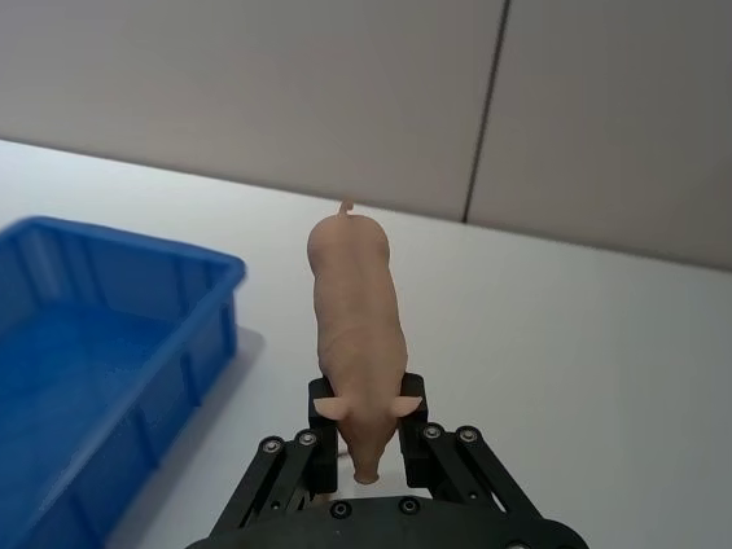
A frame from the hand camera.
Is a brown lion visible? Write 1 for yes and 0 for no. 0
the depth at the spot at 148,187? 22.1 inches.
